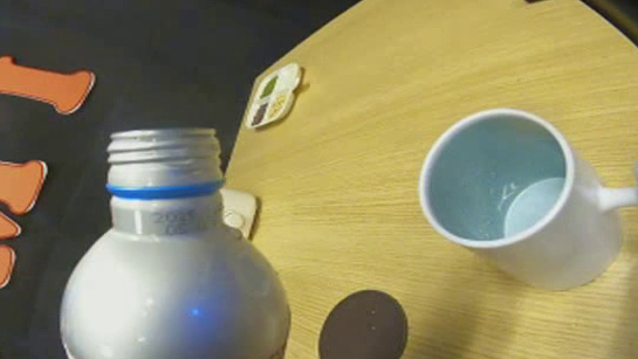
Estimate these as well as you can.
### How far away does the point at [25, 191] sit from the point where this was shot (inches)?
About 20.7 inches from the camera.

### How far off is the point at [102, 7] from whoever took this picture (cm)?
I'd estimate 61.6 centimeters.

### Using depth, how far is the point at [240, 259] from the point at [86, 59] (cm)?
Straight line: 70.7 centimeters.

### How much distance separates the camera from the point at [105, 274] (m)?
Approximately 0.074 meters.

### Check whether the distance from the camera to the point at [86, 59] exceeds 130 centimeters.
no

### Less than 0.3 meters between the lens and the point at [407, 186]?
yes

